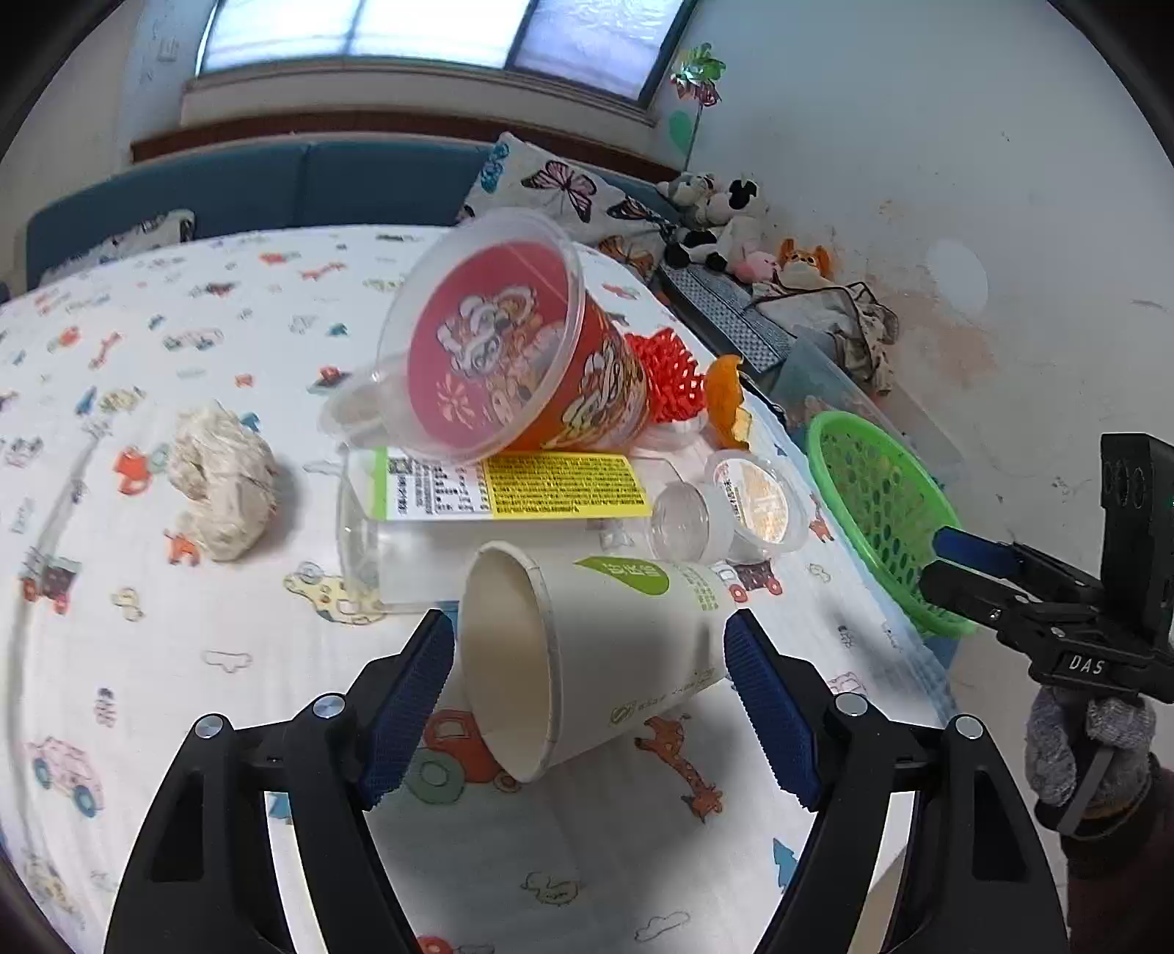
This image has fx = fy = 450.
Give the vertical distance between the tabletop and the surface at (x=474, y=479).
2.1 inches

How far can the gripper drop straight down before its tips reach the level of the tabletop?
2.0 inches

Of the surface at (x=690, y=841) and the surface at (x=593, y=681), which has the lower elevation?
the surface at (x=690, y=841)

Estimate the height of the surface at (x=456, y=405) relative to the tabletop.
2.4 inches

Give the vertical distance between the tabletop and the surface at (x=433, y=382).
2.4 inches

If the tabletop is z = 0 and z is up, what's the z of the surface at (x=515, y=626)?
1.4 inches

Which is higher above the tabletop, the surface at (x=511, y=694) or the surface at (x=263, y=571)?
the surface at (x=511, y=694)

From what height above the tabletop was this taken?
6.5 inches

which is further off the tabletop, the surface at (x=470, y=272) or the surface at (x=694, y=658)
the surface at (x=470, y=272)

